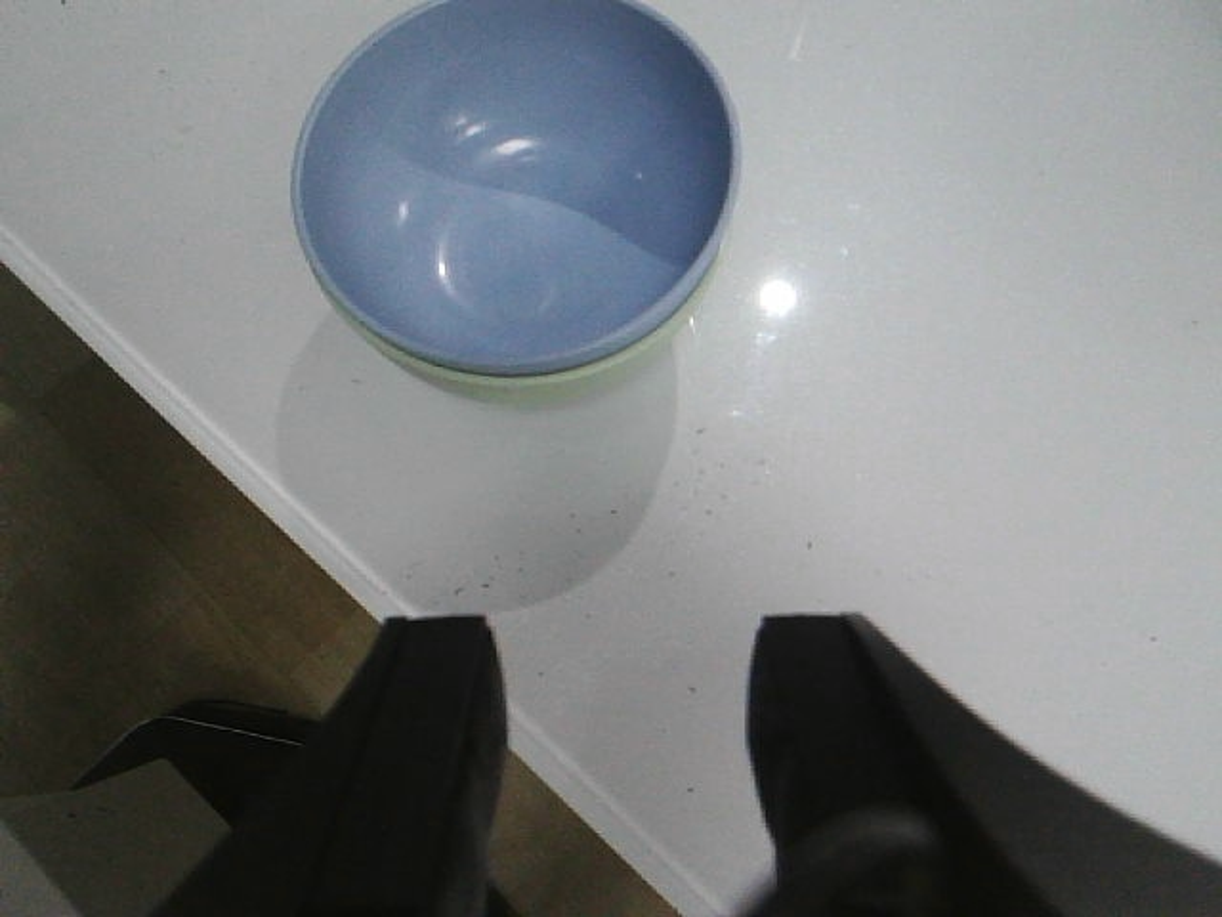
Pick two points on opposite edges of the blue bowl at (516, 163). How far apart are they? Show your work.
Physical size ≈ 13.2 cm
Edge pixels: (293, 188), (730, 188)
Size in the image = 730 − 293 = 437 px
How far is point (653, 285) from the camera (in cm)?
31.7
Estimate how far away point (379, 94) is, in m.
0.307
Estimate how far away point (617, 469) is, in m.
0.316
